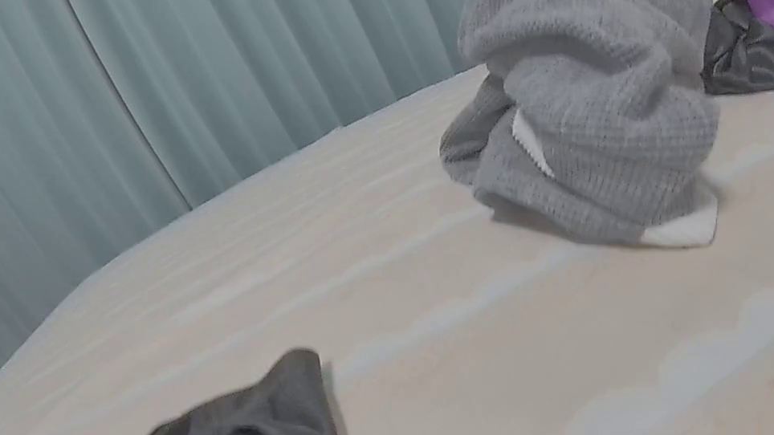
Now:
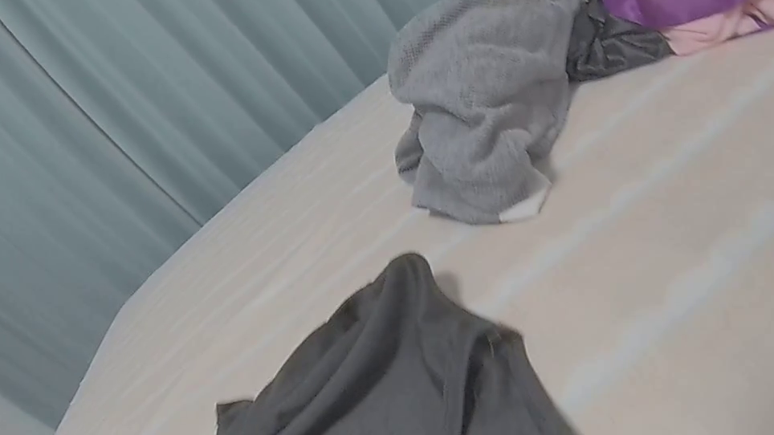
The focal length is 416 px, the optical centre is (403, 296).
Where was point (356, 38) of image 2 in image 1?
[400, 50]
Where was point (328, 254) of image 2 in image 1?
[317, 255]
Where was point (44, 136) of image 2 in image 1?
[53, 78]
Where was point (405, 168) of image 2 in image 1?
[455, 158]
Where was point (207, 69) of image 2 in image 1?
[237, 47]
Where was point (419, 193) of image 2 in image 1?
[491, 177]
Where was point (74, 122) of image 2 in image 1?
[86, 71]
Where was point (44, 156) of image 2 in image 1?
[48, 100]
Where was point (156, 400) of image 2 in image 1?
[50, 402]
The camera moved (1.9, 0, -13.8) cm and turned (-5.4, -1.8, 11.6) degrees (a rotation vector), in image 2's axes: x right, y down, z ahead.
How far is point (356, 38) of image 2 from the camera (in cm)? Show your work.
Same point in image 1: (400, 50)
Lens distortion: too large to triangulate
Depth ~ 123.2 cm
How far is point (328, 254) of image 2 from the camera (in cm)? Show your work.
Same point in image 1: (317, 255)
Lens distortion: small
With the camera's turn undone = (317, 255) rotated by (5.4, 1.8, -11.6) degrees = (319, 233)
Shift in y = 233 - 254 = -21 px
Pixels from centre = 233 - 296 = -63 px
Depth = (focal length * move down - pixels from centre * move ahead) / shift = (416 * 0 - (-63) * (-13.8)) / (-21) = (0 - 869.4) / (-21) = -869.4 / (-21) = 41.4 cm
